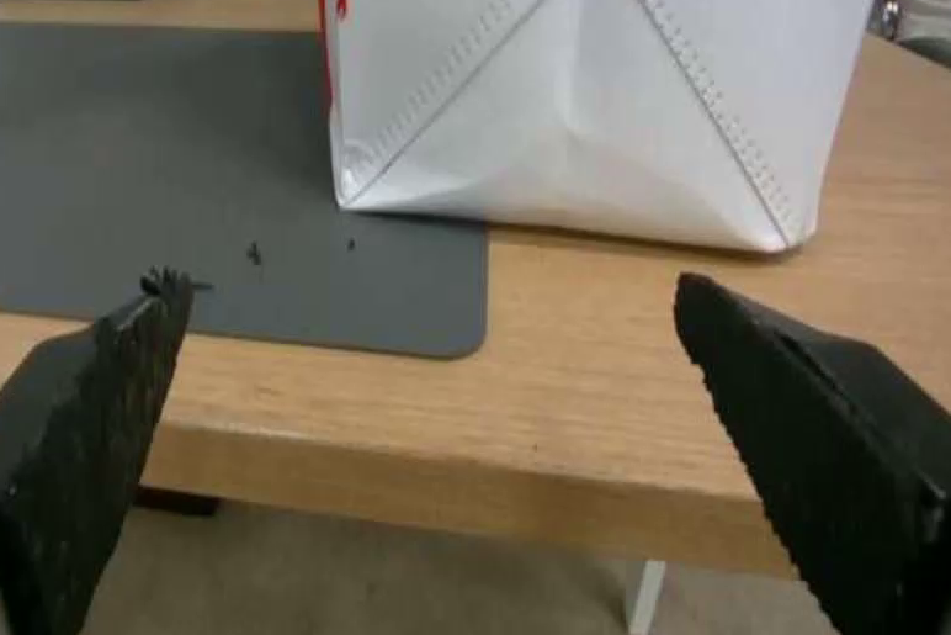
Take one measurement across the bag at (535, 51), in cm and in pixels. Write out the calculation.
Physical span ≈ 21.4 cm
Opposite edges: (328, 51), (857, 51)
Span in the image = 857 - 328 = 529 px
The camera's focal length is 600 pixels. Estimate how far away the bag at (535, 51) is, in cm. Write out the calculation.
Distance from the camera = focal length * physical span / span in the image = 600 * 21.4 / 529 = 24.3 cm
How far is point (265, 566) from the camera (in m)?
1.201
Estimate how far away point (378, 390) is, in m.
0.208
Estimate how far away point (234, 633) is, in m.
1.105
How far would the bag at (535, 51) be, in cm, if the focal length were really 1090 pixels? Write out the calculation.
Distance from the camera = focal length * physical span / span in the image = 1090 * 21.4 / 529 = 44.1 cm
